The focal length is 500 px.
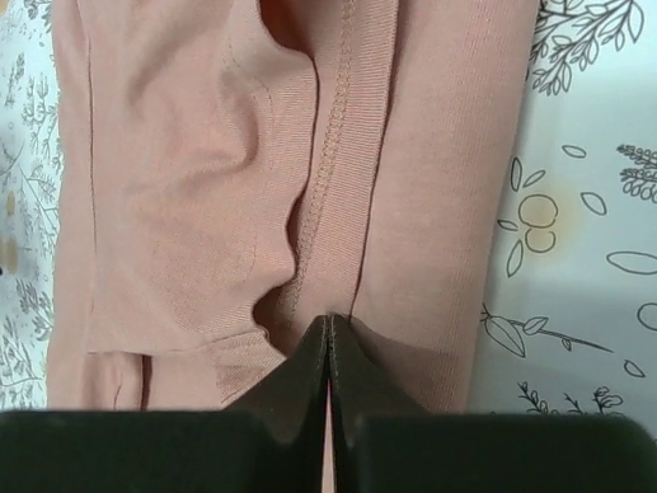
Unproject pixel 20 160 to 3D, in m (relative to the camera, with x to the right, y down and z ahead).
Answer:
(-0.220, -0.061, 0.357)

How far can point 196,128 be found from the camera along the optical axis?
18.6 cm

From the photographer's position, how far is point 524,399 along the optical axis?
0.378 ft

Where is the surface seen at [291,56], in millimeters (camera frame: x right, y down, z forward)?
(-11, -54, 144)

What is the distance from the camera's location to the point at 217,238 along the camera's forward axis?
175mm

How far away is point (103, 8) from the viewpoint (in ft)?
0.709

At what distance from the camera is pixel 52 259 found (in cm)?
31.8

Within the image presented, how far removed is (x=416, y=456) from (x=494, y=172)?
0.314 ft

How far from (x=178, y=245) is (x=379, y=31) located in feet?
0.341

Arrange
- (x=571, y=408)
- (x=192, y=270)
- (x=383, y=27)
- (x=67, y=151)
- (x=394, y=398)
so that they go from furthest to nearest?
(x=67, y=151), (x=192, y=270), (x=383, y=27), (x=571, y=408), (x=394, y=398)

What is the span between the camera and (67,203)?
273mm

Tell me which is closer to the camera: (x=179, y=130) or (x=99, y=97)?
(x=179, y=130)

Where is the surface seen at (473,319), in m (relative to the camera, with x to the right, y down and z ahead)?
(0.035, 0.018, 0.120)

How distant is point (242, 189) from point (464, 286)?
0.085 metres

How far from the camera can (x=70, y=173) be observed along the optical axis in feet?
0.891

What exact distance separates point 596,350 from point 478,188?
0.144ft

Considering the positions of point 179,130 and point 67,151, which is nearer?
point 179,130

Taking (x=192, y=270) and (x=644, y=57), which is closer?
(x=644, y=57)

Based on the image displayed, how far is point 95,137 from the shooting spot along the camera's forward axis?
0.784ft

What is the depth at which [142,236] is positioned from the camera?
0.646 feet

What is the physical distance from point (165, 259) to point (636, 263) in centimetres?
15.2

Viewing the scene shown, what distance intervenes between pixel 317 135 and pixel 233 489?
12.6cm

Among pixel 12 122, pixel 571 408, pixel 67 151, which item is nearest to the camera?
pixel 571 408
